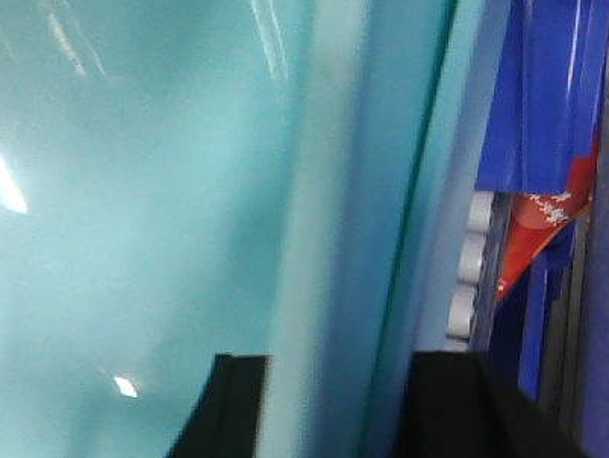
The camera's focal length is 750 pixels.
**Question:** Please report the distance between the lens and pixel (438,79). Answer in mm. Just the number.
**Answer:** 111

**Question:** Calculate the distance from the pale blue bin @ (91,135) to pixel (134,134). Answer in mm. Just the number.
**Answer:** 12

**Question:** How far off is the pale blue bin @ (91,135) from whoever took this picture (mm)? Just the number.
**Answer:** 193

